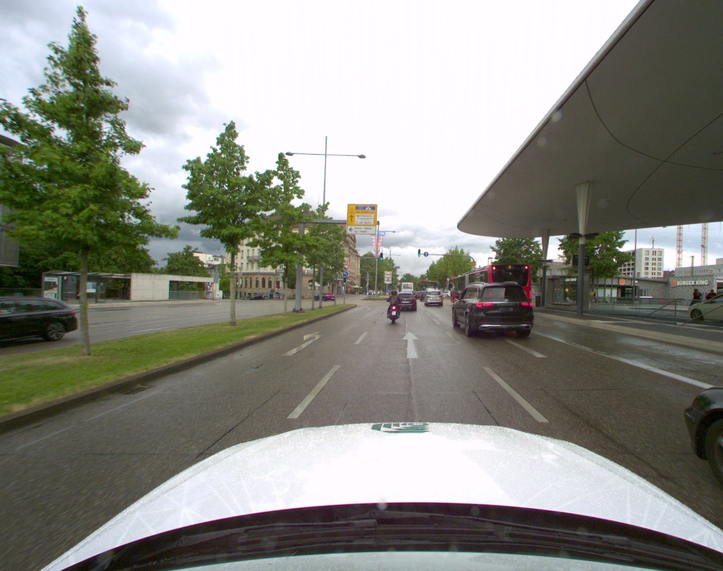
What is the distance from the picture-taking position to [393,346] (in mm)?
9776

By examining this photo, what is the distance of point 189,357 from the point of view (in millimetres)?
7916

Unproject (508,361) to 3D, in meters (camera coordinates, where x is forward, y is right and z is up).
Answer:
(7.22, 3.21, -1.62)

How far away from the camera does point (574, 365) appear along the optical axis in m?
6.58

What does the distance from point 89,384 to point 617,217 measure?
30379mm

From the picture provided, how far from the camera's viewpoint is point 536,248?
52270mm

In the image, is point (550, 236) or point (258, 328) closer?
point (258, 328)

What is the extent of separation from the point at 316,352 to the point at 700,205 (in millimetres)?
26010

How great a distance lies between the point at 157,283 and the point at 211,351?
4025 centimetres

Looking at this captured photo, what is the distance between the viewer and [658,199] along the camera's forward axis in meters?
19.4

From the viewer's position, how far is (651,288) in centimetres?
4809

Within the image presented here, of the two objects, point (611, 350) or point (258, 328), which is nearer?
point (611, 350)

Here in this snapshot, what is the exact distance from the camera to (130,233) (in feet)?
28.0

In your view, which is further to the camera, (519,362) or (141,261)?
(141,261)

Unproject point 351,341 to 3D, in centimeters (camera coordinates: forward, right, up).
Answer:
(1096, -24, -172)

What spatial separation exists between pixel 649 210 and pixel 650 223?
4.85 m

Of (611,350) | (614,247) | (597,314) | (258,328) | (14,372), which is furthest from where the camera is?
(614,247)

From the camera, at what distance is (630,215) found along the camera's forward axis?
23605 millimetres

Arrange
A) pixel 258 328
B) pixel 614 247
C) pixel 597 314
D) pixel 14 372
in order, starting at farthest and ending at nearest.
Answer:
pixel 614 247, pixel 597 314, pixel 258 328, pixel 14 372

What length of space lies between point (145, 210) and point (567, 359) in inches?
408

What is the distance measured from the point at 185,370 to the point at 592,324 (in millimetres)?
14348

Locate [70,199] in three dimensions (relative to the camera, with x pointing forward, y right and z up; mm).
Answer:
(7100, -5342, 1583)

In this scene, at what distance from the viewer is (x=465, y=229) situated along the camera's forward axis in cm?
3414
